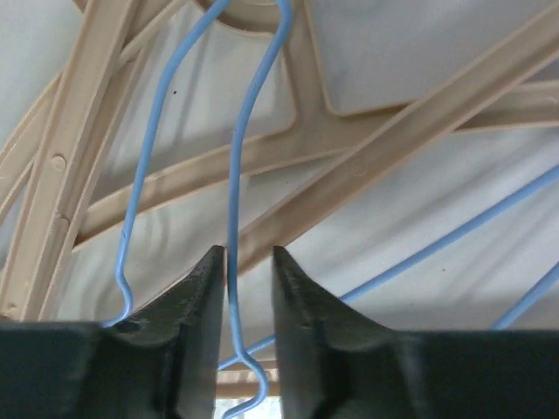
I want to know how far pixel (223, 274) is from pixel (217, 157).
1) 2.6 cm
2) 5.4 cm
3) 11.2 cm
Answer: 2
I want to know how far pixel (511, 47) is from pixel (372, 70).
1) 4.6 cm
2) 6.7 cm
Answer: 1
I want to know how far pixel (44, 399) is from pixel (504, 302).
1) 27.4 cm
2) 16.5 cm
3) 45.4 cm
Answer: 2
What distance is pixel (372, 70) from the camera at?
1) 4.4 cm
2) 8.1 cm
3) 14.9 cm
4) 27.5 cm
Answer: 3
How far into the scene is pixel (44, 399), counting from the camera?
1) 2.9 cm
2) 5.4 cm
Answer: 1
